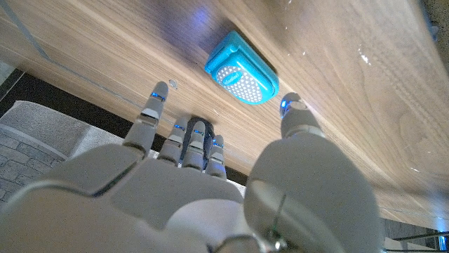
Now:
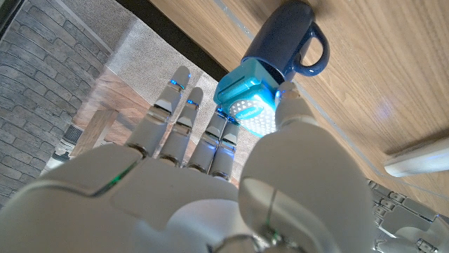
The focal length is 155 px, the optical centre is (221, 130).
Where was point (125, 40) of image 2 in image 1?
[80, 145]
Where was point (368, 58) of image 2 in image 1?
[247, 139]
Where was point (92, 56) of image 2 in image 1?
[46, 166]
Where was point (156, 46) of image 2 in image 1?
[109, 142]
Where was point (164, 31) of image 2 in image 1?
[116, 128]
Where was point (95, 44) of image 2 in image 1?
[50, 155]
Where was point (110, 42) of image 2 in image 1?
[65, 150]
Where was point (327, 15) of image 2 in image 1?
[216, 123]
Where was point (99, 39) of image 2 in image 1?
[54, 149]
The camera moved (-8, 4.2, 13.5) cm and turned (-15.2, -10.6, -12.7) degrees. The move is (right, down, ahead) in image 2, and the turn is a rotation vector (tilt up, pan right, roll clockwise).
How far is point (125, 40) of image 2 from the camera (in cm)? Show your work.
Same point in image 1: (80, 145)
Lens distortion: small, but non-square pixels can throw off triangulation
Estimated depth ≈ 44.5 cm
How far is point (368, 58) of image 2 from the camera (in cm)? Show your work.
Same point in image 1: (247, 139)
Lens distortion: small, but non-square pixels can throw off triangulation
Estimated depth ≈ 23.6 cm
